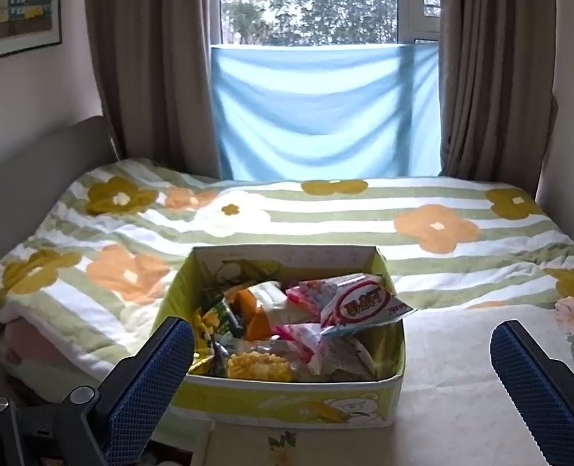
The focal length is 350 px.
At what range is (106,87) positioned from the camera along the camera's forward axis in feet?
4.709

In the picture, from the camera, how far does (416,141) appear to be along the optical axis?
1603 millimetres

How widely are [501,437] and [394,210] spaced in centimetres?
95.1

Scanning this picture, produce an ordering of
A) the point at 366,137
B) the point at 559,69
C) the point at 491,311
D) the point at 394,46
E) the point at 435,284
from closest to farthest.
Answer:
the point at 491,311, the point at 435,284, the point at 559,69, the point at 394,46, the point at 366,137

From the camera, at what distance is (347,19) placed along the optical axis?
1398 mm

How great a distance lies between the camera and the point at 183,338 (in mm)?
106

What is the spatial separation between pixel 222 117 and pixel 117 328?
1.198 metres

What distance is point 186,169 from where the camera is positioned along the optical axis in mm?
1736

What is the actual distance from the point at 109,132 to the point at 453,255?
161.0 centimetres

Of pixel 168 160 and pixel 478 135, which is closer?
pixel 478 135

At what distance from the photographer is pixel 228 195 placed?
4.532ft

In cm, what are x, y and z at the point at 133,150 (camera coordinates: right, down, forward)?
(-77.3, -39.5, 161.0)

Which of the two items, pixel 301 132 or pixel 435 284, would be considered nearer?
pixel 435 284

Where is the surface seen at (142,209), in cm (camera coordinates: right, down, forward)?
(-56.0, -8.5, 128.1)

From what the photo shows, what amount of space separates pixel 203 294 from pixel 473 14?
1.404m

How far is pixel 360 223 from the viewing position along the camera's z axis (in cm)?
118.0

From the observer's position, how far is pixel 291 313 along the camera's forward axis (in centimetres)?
46.5
